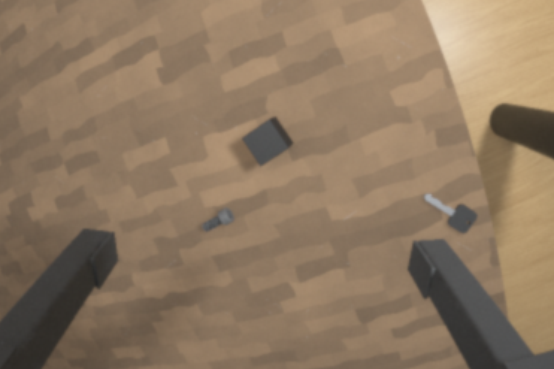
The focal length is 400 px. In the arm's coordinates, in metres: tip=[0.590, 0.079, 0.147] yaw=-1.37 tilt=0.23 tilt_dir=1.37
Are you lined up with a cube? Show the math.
Cube: at (268, 141)
Spot straight below the gripper: (321, 144)
Gap right in the picture ≈ -0.042 m
Gap up in the picture ≈ 0.004 m
Picture right, in the arm's axes = (cos(yaw), sin(yaw)) = (cos(-1.37), sin(-1.37)) = (0.199, -0.980)
Picture up, in the arm's axes = (-sin(yaw), cos(yaw)) = (0.980, 0.199)
Move = gap right × picture right + gap up × picture up = -0.042 × (0.199, -0.980) + 0.004 × (0.980, 0.199) = (-0.004, 0.042) m
Goal = tip + move = (0.590, 0.079) + (-0.004, 0.042) = (0.586, 0.121) m
Length of the move = √((-0.004)² + 0.042²) = 0.042 m
Lined up (within 0.02 m)? 0.042 ≥ 0.02, so no
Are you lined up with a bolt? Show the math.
Bolt: at (218, 220)
Spot straight below the gripper: (321, 144)
Gap right in the picture ≈ -0.091 m
Gap up in the picture ≈ -0.076 m
Picture right, in the arm's axes = (cos(yaw), sin(yaw)) = (cos(-1.37), sin(-1.37)) = (0.199, -0.980)
Picture up, in the arm's axes = (-sin(yaw), cos(yaw)) = (0.980, 0.199)
Move = gap right × picture right + gap up × picture up = -0.091 × (0.199, -0.980) + (-0.076) × (0.980, 0.199) = (-0.093, 0.074) m
Goal = tip + move = (0.590, 0.079) + (-0.093, 0.074) = (0.497, 0.153) m
Length of the move = √((-0.093)² + 0.074²) = 0.119 m
Lined up (within 0.02 m)? 0.119 ≥ 0.02, so no
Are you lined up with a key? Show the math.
Key: at (456, 214)
Spot straight below the gripper: (321, 144)
Gap right in the picture ≈ 0.128 m
Gap up in the picture ≈ -0.057 m
Picture right, in the arm's axes = (cos(yaw), sin(yaw)) = (cos(-1.37), sin(-1.37)) = (0.199, -0.980)
Picture up, in the arm's axes = (-sin(yaw), cos(yaw)) = (0.980, 0.199)
Move = gap right × picture right + gap up × picture up = 0.128 × (0.199, -0.980) + (-0.057) × (0.980, 0.199) = (-0.030, -0.137) m
Goal = tip + move = (0.590, 0.079) + (-0.030, -0.137) = (0.560, -0.058) m
Length of the move = √((-0.030)² + (-0.137)²) = 0.140 m
Lined up (within 0.02 m)? 0.140 ≥ 0.02, so no
